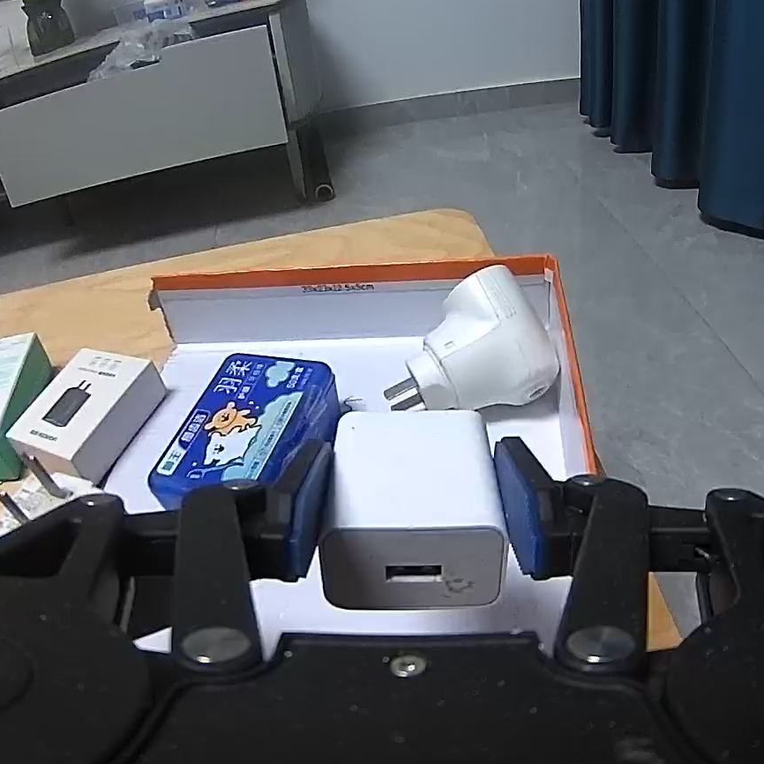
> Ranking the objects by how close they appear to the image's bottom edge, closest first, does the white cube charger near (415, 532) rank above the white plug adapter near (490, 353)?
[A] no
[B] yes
B
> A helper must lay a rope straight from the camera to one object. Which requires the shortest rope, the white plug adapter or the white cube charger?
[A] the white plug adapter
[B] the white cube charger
B
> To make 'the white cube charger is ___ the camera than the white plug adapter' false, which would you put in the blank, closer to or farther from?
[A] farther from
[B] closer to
A
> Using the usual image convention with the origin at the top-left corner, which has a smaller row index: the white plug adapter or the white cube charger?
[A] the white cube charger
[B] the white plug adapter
B
